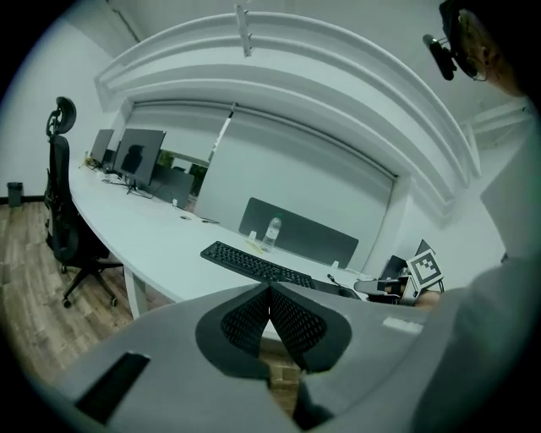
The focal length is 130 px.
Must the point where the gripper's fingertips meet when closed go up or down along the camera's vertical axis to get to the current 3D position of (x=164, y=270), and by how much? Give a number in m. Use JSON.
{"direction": "down", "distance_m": 0.084}

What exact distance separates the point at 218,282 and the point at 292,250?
554mm

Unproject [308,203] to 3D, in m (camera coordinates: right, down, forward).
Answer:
(0.323, -0.120, 1.058)

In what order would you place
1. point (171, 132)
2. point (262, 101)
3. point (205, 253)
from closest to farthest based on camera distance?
point (205, 253), point (262, 101), point (171, 132)

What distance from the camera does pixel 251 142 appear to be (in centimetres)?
102.5

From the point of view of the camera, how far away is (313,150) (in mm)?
1026

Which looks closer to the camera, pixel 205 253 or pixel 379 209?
pixel 205 253

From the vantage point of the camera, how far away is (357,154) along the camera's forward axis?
98.9 centimetres

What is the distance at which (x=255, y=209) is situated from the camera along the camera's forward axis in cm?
76.4

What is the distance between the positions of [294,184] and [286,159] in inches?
9.18

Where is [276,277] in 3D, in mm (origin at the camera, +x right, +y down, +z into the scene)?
(23, 215, 427)

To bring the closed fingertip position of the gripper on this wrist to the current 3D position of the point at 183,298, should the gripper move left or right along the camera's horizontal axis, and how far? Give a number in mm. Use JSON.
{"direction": "left", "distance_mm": 195}

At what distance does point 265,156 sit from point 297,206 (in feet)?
1.695

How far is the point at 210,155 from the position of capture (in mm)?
1037

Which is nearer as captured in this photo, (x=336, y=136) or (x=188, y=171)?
(x=336, y=136)

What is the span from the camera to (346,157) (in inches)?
40.37

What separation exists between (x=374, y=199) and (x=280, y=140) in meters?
1.057

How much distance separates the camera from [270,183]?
1048 millimetres

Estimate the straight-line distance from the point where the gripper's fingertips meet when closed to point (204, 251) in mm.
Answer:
396

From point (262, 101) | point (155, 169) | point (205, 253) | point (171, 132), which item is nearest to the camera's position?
point (205, 253)

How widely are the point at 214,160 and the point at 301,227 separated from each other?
93.9 cm

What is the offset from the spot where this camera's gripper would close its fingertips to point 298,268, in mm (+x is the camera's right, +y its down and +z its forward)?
(139, 210, 513)

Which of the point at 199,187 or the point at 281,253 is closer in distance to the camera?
the point at 281,253

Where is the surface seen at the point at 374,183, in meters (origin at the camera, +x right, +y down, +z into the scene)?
(1.025, -0.332, 1.037)

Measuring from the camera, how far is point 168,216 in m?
0.591

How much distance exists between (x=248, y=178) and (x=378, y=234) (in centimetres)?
138.6

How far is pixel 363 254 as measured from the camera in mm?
1087
